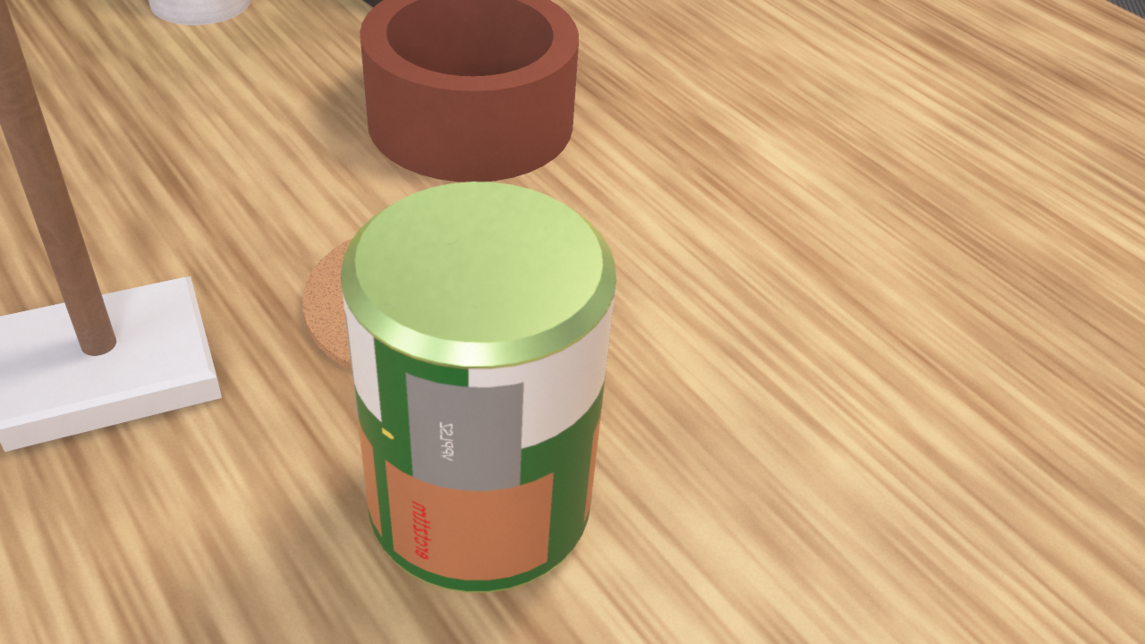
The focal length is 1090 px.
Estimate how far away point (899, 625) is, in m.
0.34
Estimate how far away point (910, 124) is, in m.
0.55
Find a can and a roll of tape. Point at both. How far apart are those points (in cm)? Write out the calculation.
Can: at (479, 379), depth ~ 27.3 cm
Roll of tape: at (470, 108), depth ~ 47.0 cm
Offset in the image plane ~ 10.8 cm
Depth offset = 47.0 - 27.3 = 19.7 cm
Straight-line distance = sqrt(offset in the image plane**2 + depth offset**2) = sqrt(10.8**2 + 19.7**2) = 22.5 cm
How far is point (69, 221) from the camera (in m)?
0.35
